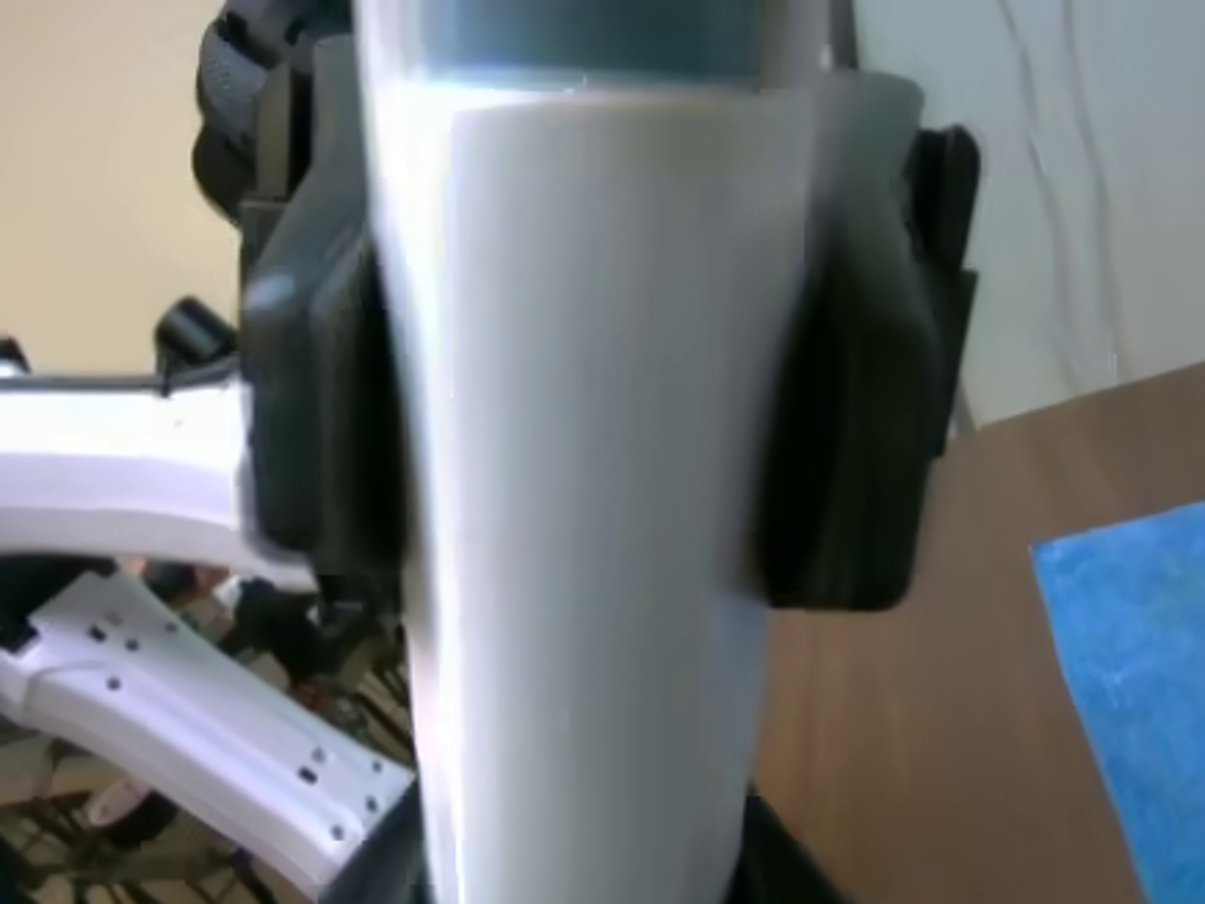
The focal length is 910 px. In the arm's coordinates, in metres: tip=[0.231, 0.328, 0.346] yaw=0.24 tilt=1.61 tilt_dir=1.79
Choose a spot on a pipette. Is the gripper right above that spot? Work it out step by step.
Pipette: pixel (570, 498)
Where the gripper would land: below the picture
Gap right in the picture ≈ 0.019 m
Gap up in the picture ≈ -0.027 m (measured parallel to the ground, though from here the point appears above the landing spot)
Picture right, in the arm's axes = (cos(yaw), sin(yaw)) = (cos(0.24), sin(0.24)) = (0.971, 0.238)
Picture up, in the arm's axes = (-sin(yaw), cos(yaw)) = (-0.238, 0.971)
Move = gap right × picture right + gap up × picture up = 0.019 × (0.971, 0.238) + (-0.027) × (-0.238, 0.971) = (0.025, -0.022) m
New position = tip + move = (0.231, 0.328) + (0.025, -0.022) = (0.256, 0.306) m
Length of the move = √(0.025² + (-0.022)²) = 0.033 m
Lined up (within 0.02 m)? 0.033 ≥ 0.02, so no
